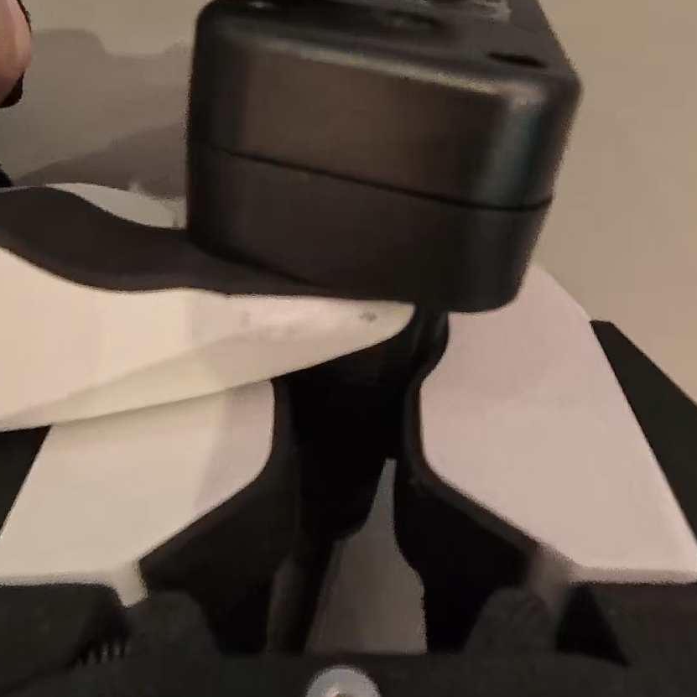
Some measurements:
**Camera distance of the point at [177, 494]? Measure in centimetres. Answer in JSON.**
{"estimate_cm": 7.4}

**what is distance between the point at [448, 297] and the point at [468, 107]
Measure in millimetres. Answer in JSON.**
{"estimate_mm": 19}

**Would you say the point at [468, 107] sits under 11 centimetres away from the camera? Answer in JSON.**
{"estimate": true}

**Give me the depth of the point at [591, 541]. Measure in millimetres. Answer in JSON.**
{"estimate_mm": 70}

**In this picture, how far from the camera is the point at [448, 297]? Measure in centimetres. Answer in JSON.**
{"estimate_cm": 6.7}

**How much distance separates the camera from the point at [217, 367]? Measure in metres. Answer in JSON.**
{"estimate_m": 0.075}

